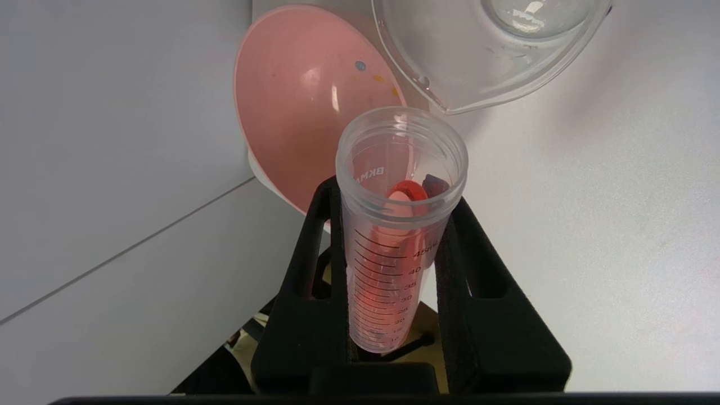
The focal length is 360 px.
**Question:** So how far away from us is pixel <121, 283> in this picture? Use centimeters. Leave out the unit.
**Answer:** 37.3

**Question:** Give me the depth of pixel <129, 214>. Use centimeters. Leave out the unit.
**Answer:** 33.2

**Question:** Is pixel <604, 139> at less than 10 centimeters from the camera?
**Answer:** No

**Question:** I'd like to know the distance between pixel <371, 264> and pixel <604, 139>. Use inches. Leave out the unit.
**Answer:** 7.2

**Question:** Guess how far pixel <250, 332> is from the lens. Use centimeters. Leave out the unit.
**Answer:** 83.1

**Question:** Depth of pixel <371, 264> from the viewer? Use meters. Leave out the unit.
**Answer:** 0.111

